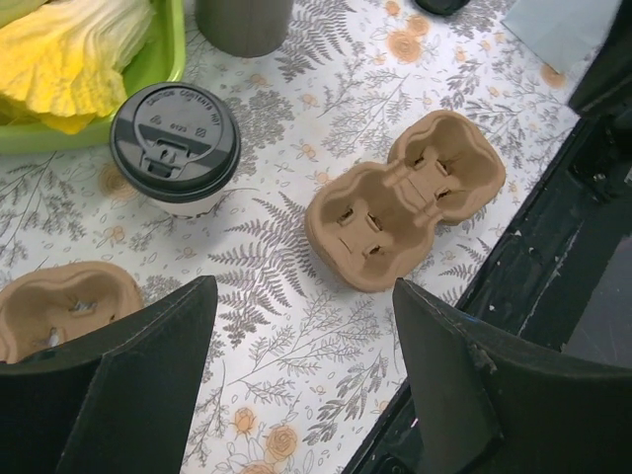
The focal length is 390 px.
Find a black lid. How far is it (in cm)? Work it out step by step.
Pixel: (174, 135)
Opposite edges: (111, 142), (239, 142)
Size in pixels = 239 − 111 = 128 px
Actual size ≈ 8.5 cm
Depth = focal length × actual size ÷ size in pixels = 390 × 8.5 ÷ 128 = 25.9 cm
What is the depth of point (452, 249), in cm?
42.7
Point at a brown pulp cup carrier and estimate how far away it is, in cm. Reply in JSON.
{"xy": [371, 221], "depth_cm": 38.7}
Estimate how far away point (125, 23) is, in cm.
32.9
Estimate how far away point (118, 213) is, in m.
0.36
